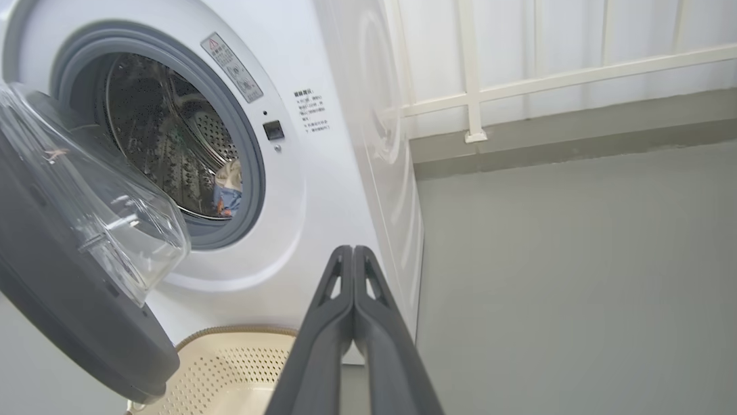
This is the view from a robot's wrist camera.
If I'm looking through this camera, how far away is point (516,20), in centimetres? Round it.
Around 96 cm.
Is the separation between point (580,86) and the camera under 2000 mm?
yes
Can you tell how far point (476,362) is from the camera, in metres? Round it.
Roughly 0.54 m from the viewpoint.
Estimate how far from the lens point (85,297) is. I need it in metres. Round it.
Around 0.21 m.
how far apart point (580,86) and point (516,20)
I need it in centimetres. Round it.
My estimate is 30 cm.
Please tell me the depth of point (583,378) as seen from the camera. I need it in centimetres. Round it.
48 cm, roughly.
